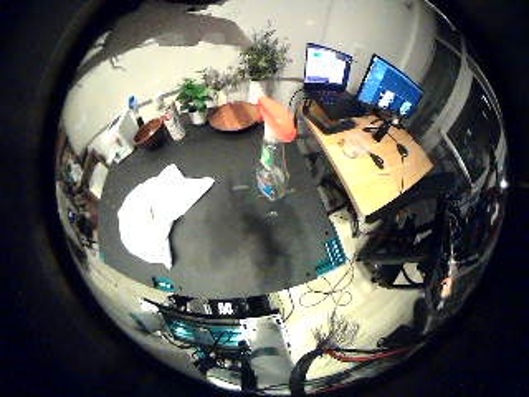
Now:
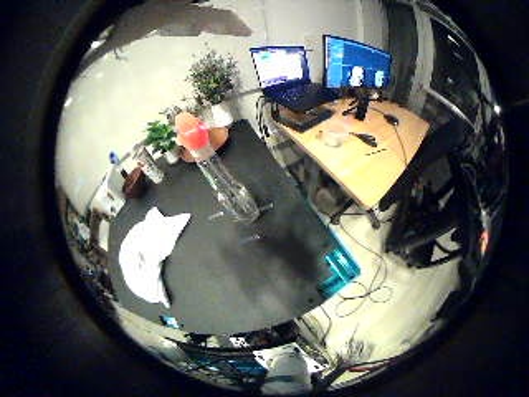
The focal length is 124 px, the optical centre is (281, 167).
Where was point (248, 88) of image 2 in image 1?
[289, 75]
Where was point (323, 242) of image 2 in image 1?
[326, 230]
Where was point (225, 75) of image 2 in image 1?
[274, 57]
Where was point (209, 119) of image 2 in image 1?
[244, 93]
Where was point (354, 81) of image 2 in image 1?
[383, 102]
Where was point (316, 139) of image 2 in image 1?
[337, 145]
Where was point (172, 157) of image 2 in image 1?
[198, 119]
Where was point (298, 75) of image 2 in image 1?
[338, 80]
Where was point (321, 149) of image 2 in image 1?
[339, 155]
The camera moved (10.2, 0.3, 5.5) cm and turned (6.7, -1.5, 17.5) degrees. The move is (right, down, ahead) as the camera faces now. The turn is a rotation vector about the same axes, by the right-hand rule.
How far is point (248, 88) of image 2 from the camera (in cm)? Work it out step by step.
Same point in image 1: (289, 75)
Lens distortion: too large to triangulate
Depth ≈ 66.5 cm
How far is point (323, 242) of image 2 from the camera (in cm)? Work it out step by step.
Same point in image 1: (326, 230)
Lens distortion: too large to triangulate
Depth ≈ 25.7 cm
